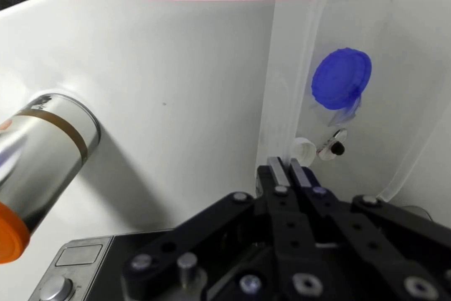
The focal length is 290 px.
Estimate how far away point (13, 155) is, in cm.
20.6
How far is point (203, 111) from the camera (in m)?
0.269
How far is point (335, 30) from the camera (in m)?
0.217
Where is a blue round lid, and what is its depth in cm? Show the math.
Location: (341, 78)
Endpoints: (318, 65), (363, 91)
Size in pixels = √((363 − 318)² + (91 − 65)²) = 52 px
True size ≈ 4.2 cm
Distance from the camera = focal length × true size ÷ size in pixels = 290 × 4.2 ÷ 52 = 23.4 cm
